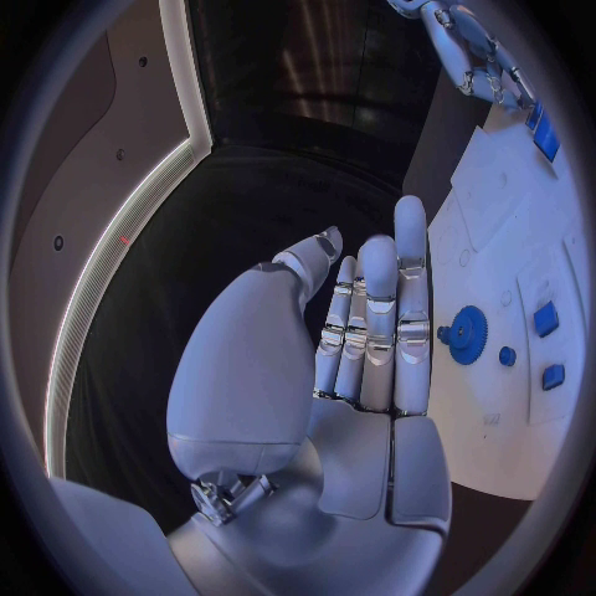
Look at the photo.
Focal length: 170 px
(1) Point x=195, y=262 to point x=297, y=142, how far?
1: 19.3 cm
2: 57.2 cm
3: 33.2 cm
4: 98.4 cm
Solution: 4
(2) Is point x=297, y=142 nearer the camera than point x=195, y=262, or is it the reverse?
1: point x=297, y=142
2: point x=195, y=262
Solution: 2
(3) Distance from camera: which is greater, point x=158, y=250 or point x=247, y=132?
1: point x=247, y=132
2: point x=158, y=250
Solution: 1
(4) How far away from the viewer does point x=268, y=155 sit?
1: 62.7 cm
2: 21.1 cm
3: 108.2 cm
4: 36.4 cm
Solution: 3
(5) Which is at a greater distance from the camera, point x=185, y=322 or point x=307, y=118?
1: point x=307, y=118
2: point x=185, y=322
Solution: 1
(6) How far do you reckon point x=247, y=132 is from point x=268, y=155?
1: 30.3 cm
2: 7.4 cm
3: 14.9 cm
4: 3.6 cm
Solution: 1
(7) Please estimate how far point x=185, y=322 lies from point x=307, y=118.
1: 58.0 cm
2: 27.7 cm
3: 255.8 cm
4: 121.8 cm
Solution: 4
